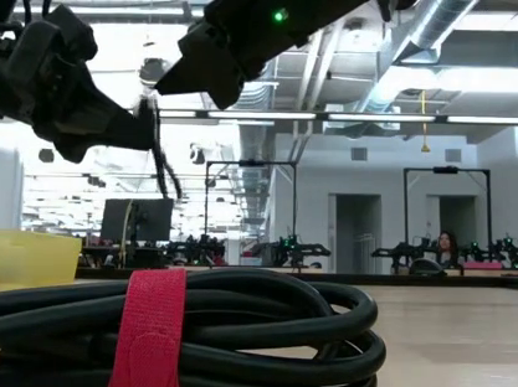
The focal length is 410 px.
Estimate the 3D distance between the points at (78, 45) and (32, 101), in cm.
12.0
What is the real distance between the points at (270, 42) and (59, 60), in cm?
17.3
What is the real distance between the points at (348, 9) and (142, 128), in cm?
19.9
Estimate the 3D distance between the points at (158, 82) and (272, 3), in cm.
13.0
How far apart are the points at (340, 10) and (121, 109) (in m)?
0.200
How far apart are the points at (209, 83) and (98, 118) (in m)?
0.126
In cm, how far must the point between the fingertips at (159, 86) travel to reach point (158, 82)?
0.8
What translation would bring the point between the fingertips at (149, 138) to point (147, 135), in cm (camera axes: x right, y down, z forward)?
0.2, 0.1, -1.8
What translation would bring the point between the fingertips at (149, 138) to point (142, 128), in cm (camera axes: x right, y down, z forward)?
-0.2, -0.5, -2.0
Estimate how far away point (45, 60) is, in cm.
28.6
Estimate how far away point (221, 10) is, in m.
0.314
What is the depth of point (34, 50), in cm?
28.4
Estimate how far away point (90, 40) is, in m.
0.390
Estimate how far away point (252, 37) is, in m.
0.321
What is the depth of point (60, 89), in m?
0.328
